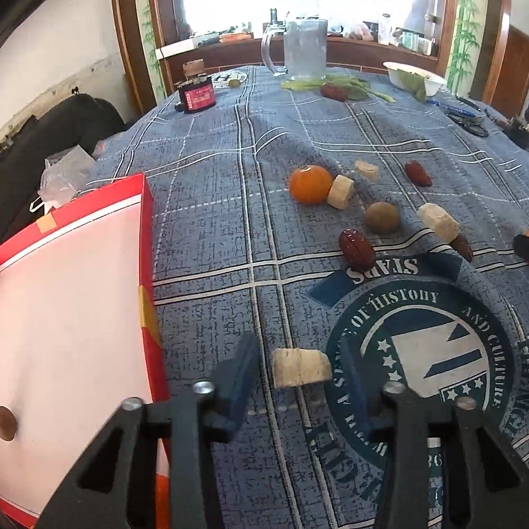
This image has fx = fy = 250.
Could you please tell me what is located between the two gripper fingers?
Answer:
A pale, beige chunk is lying on the cloth between the two gripper fingers.
Please, the length of the pale chunk at (300, 367)? A rough figure will do. Reply in plain English.
Answer:
The real-world length of the pale chunk at (300, 367) comes to approximately 1 in.
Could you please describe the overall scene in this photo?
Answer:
A black two-fingered gripper is reaching over a table covered with a blue patterned cloth. Various small items are scattered across the cloth, including pale chunks, wrinkled dark red pieces and a round orange fruit. A red-edged tray or box with a pale inside is on the left, and a glass mug stands near the back by a window.
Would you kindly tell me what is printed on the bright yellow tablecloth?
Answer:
The tablecloth is actually blue rather than yellow, and it is printed with lines, small writing and a round emblem with stars and stripes.
